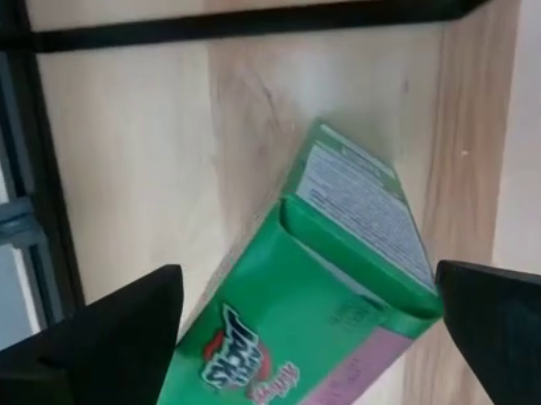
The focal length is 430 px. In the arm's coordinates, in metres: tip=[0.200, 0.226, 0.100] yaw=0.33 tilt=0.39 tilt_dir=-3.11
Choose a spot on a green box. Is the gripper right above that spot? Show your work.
Green box: pixel (303, 296)
Going straight down, the gripper lands at: (308, 283)
Gap right in the picture ~ 0.004 m
Gap up in the picture ~ 0.005 m, ignoring height (the point only appears below the landing spot because of the viewpoint)
Picture right, in the arm's axes = (cos(yaw), sin(yaw)) = (cos(0.33), sin(0.33)) = (0.946, 0.324)
Picture up, in the arm's axes = (-sin(yaw), cos(yaw)) = (-0.324, 0.946)
Move = gap right * picture right + gap up * picture up = 0.004 * (0.946, 0.324) + 0.005 * (-0.324, 0.946) = (0.002, 0.006) m
New position = tip + move = (0.200, 0.226) + (0.002, 0.006) = (0.202, 0.232) m
Distance to move = sqrt(0.002**2 + 0.006**2) = 0.006 m
Lined up (within 0.02 m)? 0.006 < 0.02, so yes
